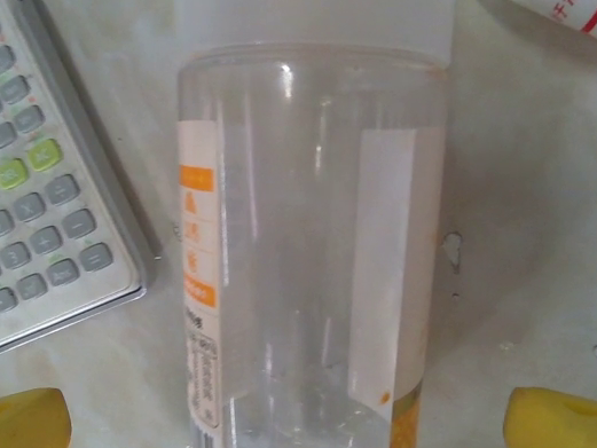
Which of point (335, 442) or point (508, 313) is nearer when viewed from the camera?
point (335, 442)

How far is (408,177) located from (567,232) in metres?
0.064

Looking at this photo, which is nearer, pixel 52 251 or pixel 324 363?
pixel 324 363

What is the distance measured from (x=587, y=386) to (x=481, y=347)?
3.1 cm

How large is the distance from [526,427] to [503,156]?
6.9 centimetres

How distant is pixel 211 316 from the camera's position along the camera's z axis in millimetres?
89

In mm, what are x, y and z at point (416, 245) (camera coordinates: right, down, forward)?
(23, 4, 90)

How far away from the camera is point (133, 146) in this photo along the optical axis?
0.143 meters

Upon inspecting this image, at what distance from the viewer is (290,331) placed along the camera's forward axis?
88 millimetres

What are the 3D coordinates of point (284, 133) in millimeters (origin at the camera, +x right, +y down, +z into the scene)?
(-3, -16, 82)

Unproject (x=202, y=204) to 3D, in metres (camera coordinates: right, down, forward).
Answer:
(-0.018, -0.004, 0.086)

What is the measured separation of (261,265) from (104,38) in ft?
0.323

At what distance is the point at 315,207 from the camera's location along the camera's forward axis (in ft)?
0.281

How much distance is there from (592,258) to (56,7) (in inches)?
6.84

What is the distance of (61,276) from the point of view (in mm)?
141

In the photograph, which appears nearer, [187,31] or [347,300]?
[347,300]

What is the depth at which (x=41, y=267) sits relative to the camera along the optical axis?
0.469 feet

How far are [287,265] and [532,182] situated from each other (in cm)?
7.6

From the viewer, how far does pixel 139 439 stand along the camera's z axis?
16.6cm

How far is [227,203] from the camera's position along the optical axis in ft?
0.276

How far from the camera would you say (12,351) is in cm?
17.0
